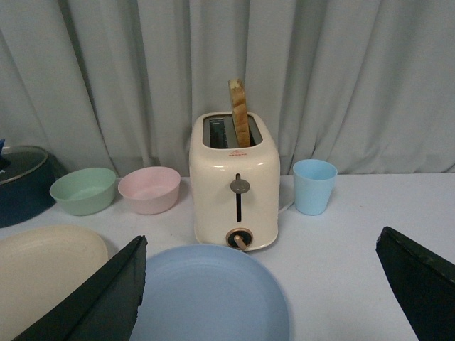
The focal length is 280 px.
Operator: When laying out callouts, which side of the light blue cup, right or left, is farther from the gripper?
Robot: right
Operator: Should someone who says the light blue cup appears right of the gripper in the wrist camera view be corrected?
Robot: no
